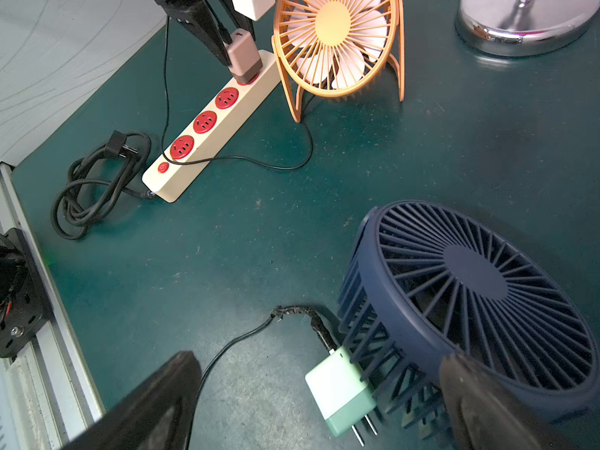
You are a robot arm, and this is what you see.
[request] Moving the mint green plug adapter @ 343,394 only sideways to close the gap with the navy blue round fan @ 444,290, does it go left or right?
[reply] Right.
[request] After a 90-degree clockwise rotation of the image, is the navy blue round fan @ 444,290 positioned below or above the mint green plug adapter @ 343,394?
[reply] Below.
